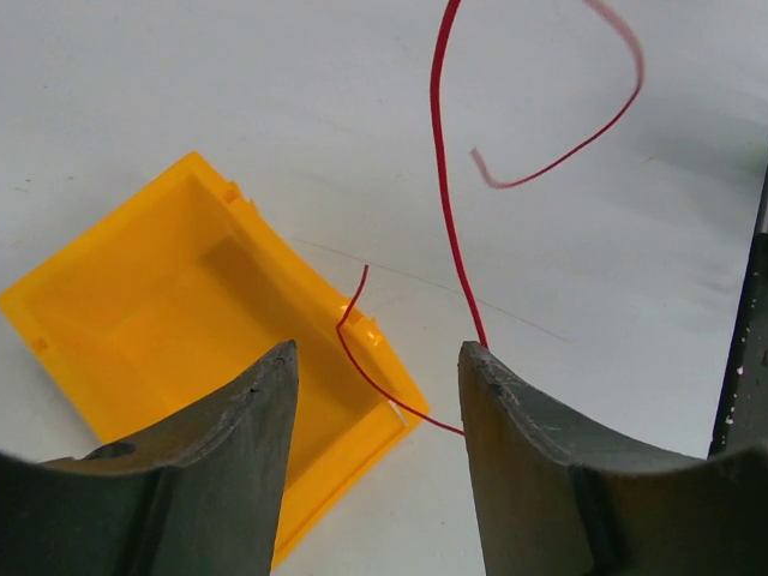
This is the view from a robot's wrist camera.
fingertips—the orange plastic bin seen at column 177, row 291 distance? In centimeters, please.
21.3 cm.
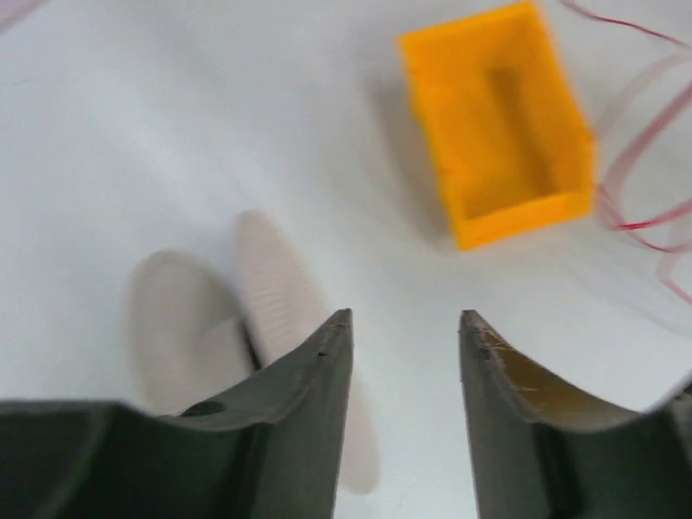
fingertips—the orange bin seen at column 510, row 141 distance? In centimeters, please.
33.1 cm.
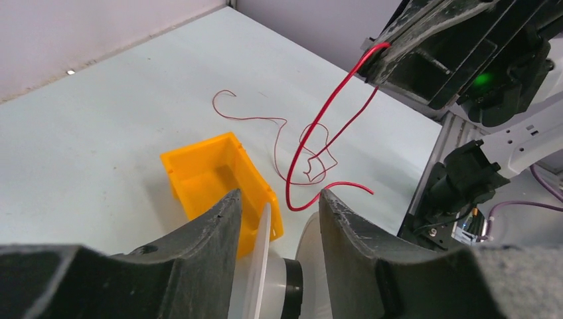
fingertips—the orange bin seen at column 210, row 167 distance? In centimeters, please.
37.0 cm.
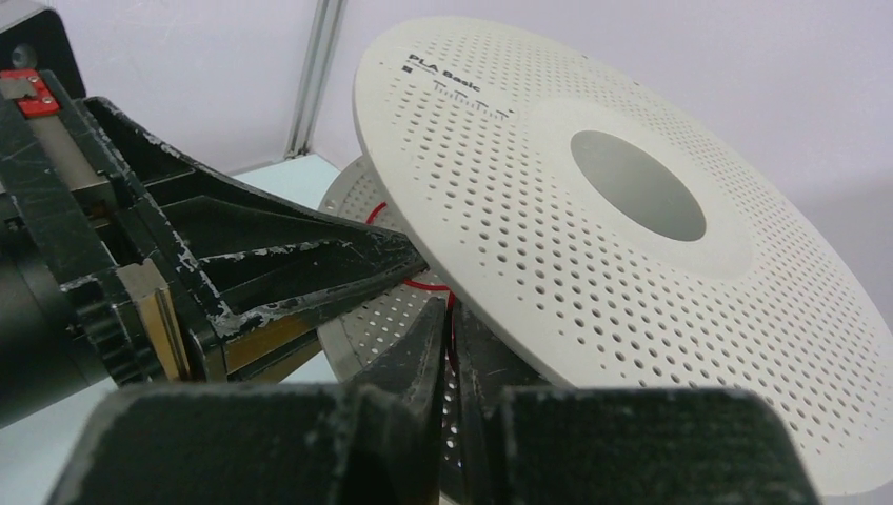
fingertips—the white perforated spool seen at column 624, row 307 distance? In centimeters, please.
6.0 cm.
